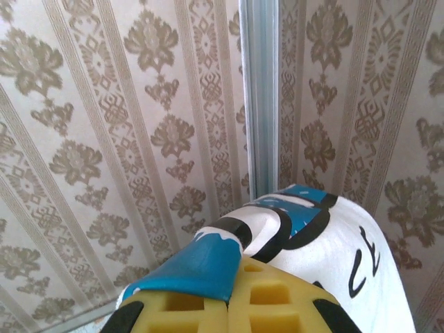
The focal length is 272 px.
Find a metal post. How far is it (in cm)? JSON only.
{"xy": [260, 97], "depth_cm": 41.4}
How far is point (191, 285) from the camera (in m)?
0.065
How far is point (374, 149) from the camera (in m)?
0.269
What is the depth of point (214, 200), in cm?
51.5
